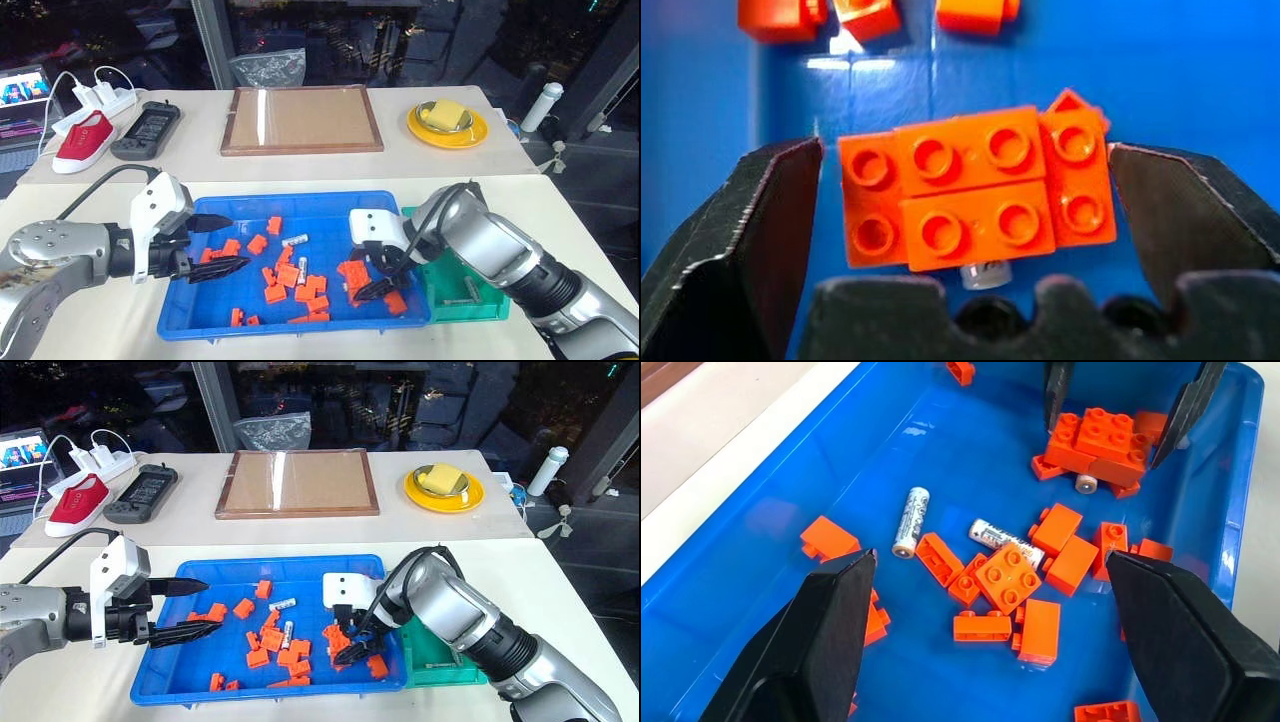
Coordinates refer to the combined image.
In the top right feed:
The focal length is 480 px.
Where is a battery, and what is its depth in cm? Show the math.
Position in the image: (986, 274)
Edges: (962, 280), (1011, 272)
Apparent size = sqrt((1011 - 962)^2 + (280 - 272)^2) = 50 px
True size ≈ 1.4 cm
Distance = focal length * true size / apparent size = 480 * 1.4 / 50 = 13.4 cm
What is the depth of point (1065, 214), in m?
0.11
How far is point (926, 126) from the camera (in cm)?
10.7
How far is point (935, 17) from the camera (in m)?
0.14
